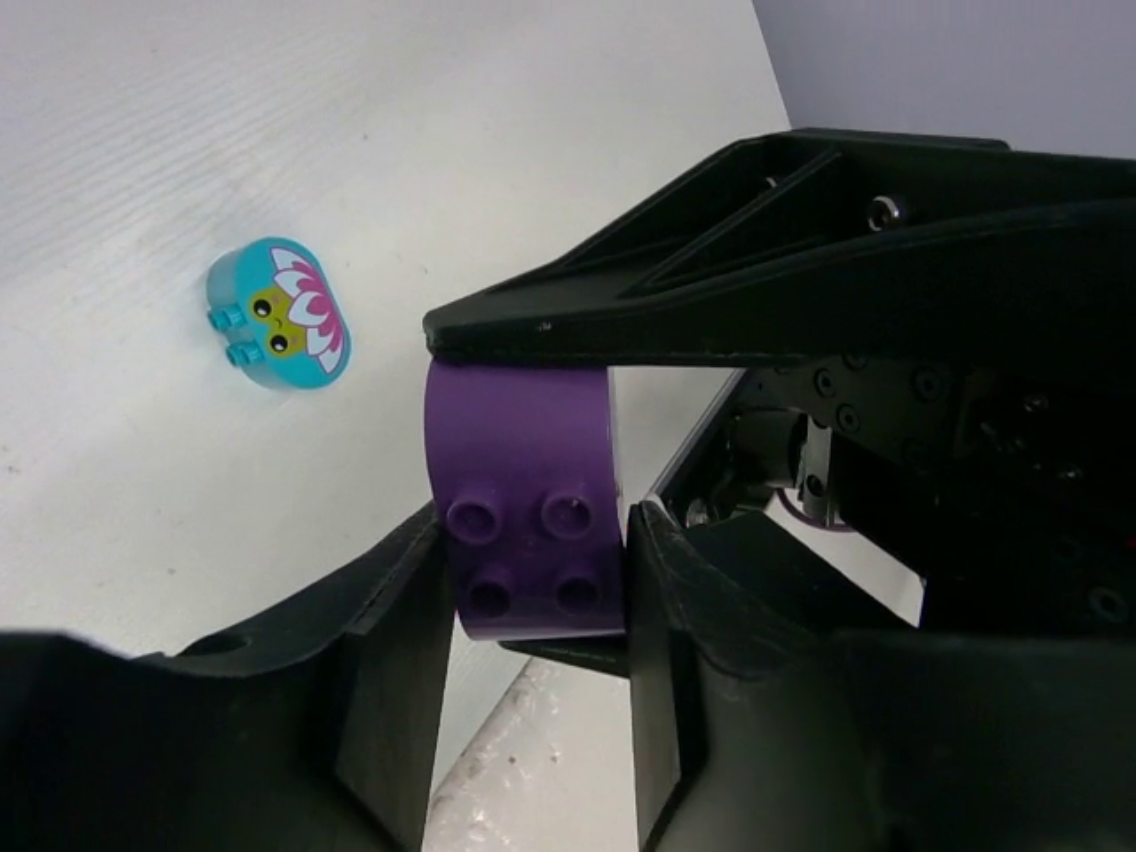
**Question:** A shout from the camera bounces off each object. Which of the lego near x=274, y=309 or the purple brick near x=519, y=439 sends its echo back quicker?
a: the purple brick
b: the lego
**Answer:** a: the purple brick

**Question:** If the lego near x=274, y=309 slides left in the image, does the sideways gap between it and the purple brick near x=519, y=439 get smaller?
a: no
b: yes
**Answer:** a: no

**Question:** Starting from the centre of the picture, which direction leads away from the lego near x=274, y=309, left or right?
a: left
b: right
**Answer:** b: right

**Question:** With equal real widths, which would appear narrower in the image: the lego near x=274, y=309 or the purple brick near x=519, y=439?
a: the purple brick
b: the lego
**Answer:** b: the lego

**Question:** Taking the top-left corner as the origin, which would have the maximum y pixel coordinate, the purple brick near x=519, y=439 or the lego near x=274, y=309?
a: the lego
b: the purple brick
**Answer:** b: the purple brick

